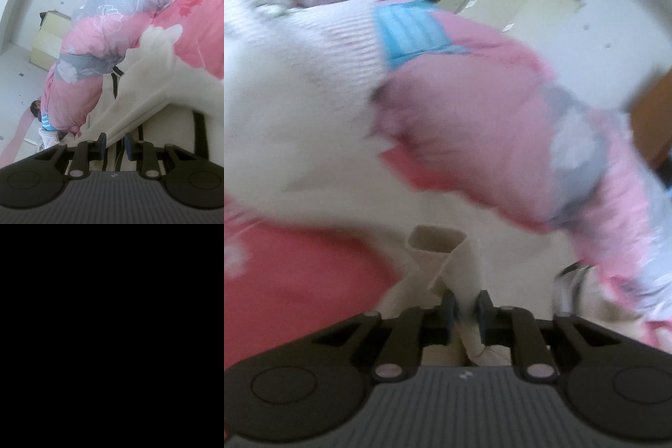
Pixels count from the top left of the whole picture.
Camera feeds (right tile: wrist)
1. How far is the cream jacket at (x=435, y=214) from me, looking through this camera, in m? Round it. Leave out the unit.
0.35
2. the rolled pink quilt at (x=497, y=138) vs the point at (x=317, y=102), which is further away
rolled pink quilt at (x=497, y=138)
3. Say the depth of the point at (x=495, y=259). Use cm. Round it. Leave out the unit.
35
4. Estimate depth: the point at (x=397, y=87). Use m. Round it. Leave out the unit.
0.38
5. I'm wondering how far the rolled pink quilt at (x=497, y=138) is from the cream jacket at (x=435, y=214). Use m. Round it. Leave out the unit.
0.16
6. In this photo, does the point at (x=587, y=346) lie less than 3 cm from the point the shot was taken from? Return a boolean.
False
